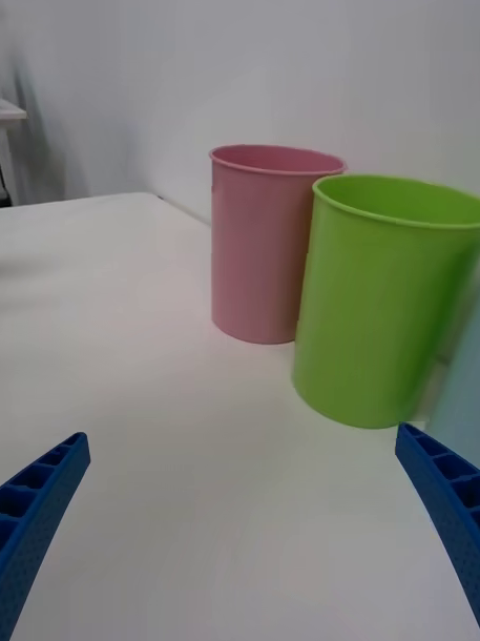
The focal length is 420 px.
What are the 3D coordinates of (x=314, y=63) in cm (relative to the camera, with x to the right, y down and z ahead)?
(10.5, -36.1, 57.7)

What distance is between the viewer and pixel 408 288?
1.114ft

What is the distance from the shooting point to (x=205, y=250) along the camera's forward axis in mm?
820

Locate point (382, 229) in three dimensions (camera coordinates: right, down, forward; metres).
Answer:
(0.111, -0.070, 0.320)

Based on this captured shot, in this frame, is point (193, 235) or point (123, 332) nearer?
point (123, 332)

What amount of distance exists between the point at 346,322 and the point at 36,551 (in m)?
0.32

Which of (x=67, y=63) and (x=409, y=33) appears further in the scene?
(x=67, y=63)

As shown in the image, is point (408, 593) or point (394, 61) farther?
point (394, 61)

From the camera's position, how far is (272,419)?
17.19 inches

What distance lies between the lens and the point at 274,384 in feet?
1.60

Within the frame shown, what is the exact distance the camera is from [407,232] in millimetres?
312

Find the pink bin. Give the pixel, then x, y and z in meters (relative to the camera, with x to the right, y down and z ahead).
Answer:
(267, 245), at (0.032, -0.087, 0.479)

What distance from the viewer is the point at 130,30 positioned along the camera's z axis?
981mm

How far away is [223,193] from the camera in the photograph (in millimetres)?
481

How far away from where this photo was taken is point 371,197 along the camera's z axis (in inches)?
17.63

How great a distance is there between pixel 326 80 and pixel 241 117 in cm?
20.6

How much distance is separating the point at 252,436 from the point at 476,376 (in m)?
0.21

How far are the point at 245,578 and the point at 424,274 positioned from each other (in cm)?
27.0
